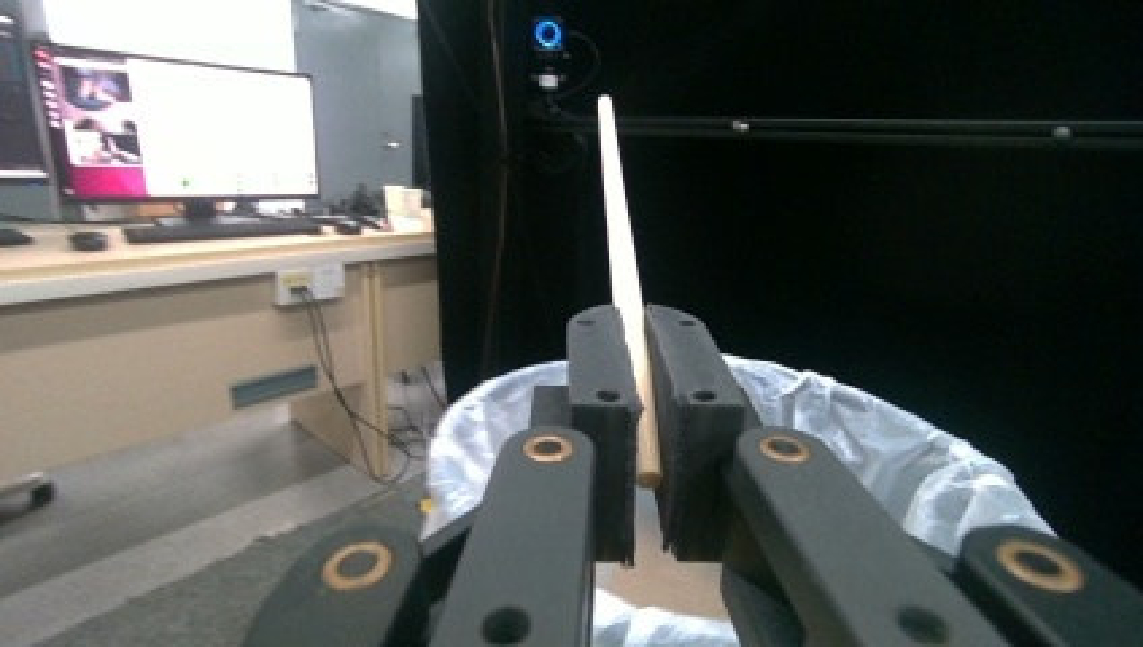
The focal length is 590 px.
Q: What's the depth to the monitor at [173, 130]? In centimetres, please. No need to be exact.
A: ~147 centimetres
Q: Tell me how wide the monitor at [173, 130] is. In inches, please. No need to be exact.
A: ~14 inches
